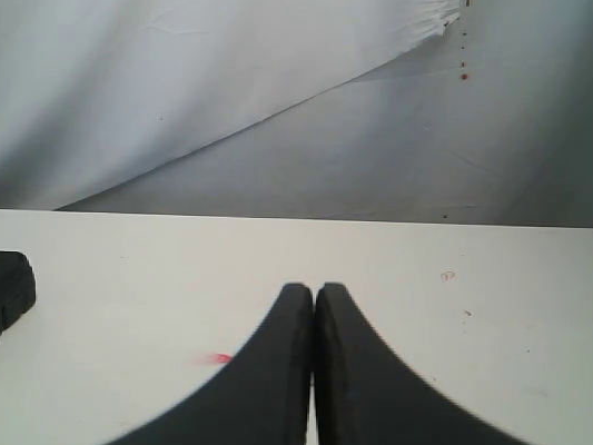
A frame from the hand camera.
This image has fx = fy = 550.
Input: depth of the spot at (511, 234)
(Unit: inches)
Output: 26.5 in
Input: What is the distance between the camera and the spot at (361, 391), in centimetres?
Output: 7.5 cm
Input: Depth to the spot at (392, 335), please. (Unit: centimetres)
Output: 49.5 cm
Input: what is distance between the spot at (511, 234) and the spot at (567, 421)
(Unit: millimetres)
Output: 312 mm
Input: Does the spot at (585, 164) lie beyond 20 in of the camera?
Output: yes
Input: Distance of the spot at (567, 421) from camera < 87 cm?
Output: yes
